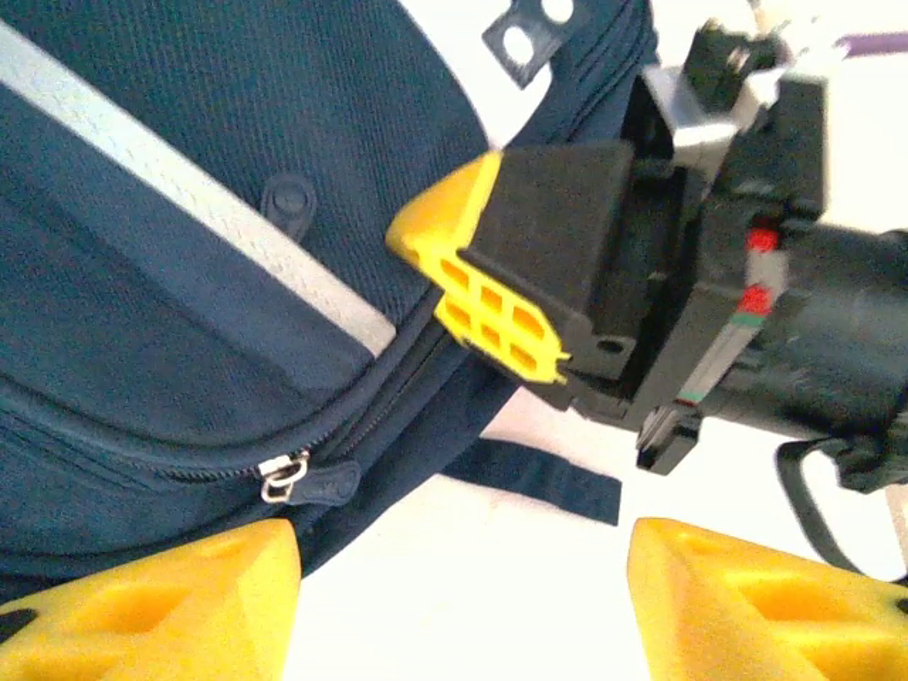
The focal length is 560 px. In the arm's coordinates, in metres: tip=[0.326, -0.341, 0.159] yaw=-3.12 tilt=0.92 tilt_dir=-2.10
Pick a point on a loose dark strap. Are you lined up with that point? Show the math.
Loose dark strap: at (532, 478)
Going straight down, the gripper lands at: (250, 530)
Gap right in the picture ≈ 0.135 m
Gap up in the picture ≈ 0.022 m
Picture right, in the arm's axes = (cos(yaw), sin(yaw)) = (cos(-3.12), sin(-3.12)) = (-1.000, -0.022)
Picture up, in the arm's axes = (-sin(yaw), cos(yaw)) = (0.022, -1.000)
Move = gap right × picture right + gap up × picture up = 0.135 × (-1.000, -0.022) + 0.022 × (0.022, -1.000) = (-0.135, -0.025) m
Goal = tip + move = (0.326, -0.341) + (-0.135, -0.025) = (0.191, -0.366) m
Distance to move = √((-0.135)² + (-0.025)²) = 0.137 m
Lined up (within 0.02 m)? 0.137 ≥ 0.02, so no
